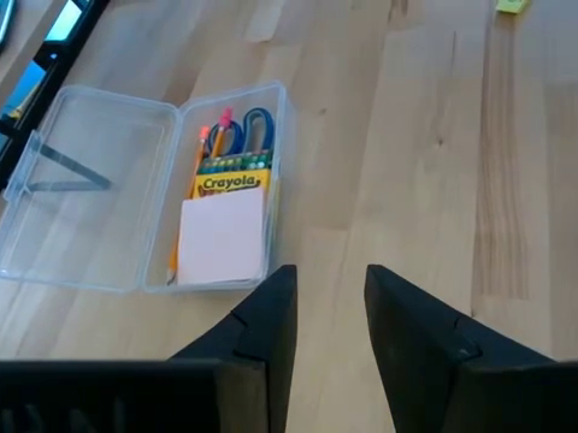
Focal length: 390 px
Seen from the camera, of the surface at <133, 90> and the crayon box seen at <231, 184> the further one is the surface at <133, 90>.
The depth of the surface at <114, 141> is 51.6 centimeters.
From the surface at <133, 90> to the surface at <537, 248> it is 52.9 centimeters.
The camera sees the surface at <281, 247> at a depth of 34.7 centimeters.
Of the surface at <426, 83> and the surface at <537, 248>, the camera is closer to the surface at <537, 248>.
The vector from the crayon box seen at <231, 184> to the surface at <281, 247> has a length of 7.1 centimeters.
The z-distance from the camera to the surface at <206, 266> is 31.8 centimeters.
